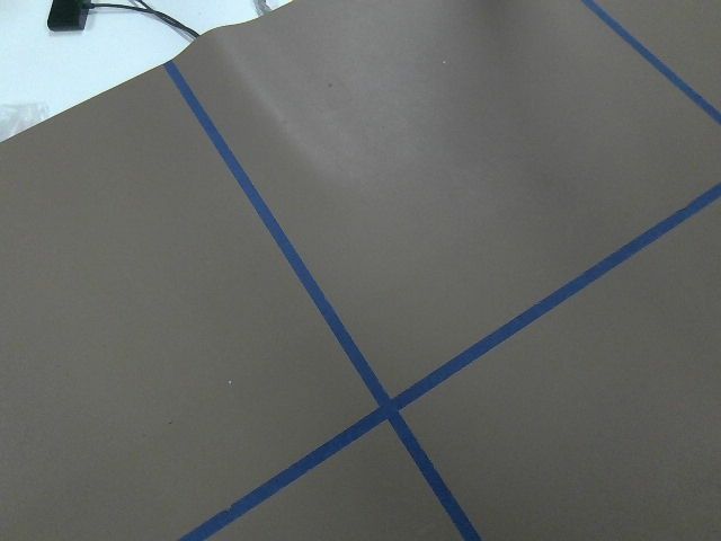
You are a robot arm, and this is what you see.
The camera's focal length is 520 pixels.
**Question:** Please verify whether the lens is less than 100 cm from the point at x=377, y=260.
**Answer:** yes

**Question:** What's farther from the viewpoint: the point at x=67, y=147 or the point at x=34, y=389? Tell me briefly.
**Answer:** The point at x=67, y=147 sits farther back.

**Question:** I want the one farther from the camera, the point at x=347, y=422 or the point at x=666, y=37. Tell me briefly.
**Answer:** the point at x=666, y=37

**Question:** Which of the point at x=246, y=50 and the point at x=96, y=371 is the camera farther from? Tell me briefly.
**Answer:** The point at x=246, y=50 lies farther out.

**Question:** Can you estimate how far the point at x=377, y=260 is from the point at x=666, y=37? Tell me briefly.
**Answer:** Roughly 38 cm.

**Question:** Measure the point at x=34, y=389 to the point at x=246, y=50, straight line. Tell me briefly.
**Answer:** I'd say 36 cm.

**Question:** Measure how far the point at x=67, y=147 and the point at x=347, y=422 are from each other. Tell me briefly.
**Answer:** They're about 36 cm apart.

